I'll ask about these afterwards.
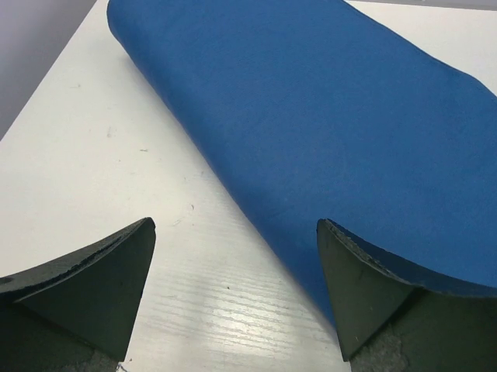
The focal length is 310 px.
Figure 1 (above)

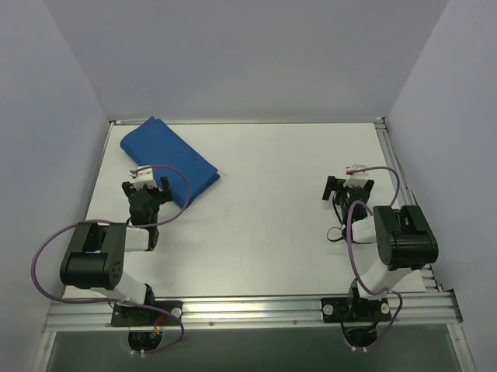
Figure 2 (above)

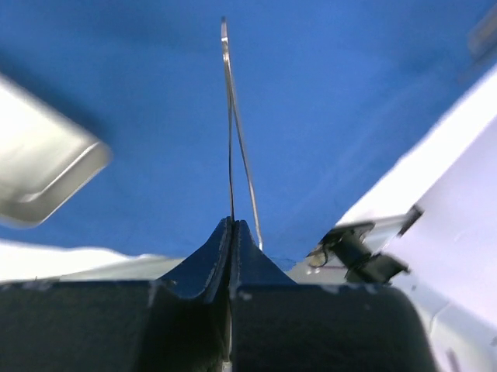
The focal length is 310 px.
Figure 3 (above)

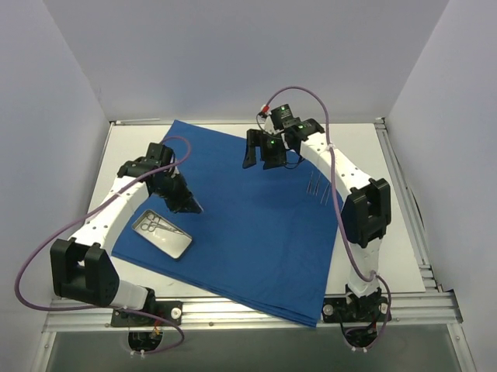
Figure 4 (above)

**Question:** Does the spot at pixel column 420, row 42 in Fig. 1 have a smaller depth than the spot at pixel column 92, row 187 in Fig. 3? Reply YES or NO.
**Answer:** NO

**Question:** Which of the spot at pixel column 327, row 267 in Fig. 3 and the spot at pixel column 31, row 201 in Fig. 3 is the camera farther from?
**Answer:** The spot at pixel column 327, row 267 in Fig. 3

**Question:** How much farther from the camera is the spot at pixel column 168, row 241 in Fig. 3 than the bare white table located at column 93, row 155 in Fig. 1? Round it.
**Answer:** 9 centimetres

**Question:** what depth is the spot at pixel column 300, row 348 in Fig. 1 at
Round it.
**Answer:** 19 centimetres

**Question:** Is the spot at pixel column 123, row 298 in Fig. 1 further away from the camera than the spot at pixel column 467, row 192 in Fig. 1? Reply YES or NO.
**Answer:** NO

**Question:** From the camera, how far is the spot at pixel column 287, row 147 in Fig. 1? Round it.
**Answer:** 21 centimetres

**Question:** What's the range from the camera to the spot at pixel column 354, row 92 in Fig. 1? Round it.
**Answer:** 23 centimetres

